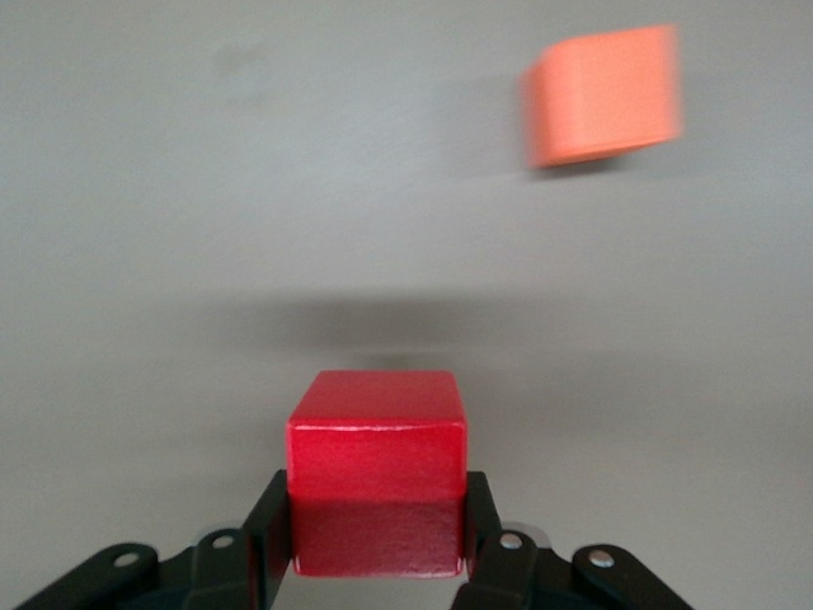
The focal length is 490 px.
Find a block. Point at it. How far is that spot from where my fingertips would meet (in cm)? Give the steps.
Where the fingertips would meet: pixel (379, 496), depth ~ 16.4 cm
Block: pixel (600, 92), depth ~ 20.9 cm
Ahead = object depth - fingertip depth = 20.9 - 16.4 = 4.5 cm
Right of the fingertips ~ 9.2 cm
Down from the fingertips ~ -15.6 cm
Total distance = sqrt(ahead**2 + right**2 + down**2) = sqrt(4.5**2 + 9.2**2 + (-15.6)**2) = 18.7 cm
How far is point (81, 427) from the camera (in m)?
0.277
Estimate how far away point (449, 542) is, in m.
0.138
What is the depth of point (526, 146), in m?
0.261
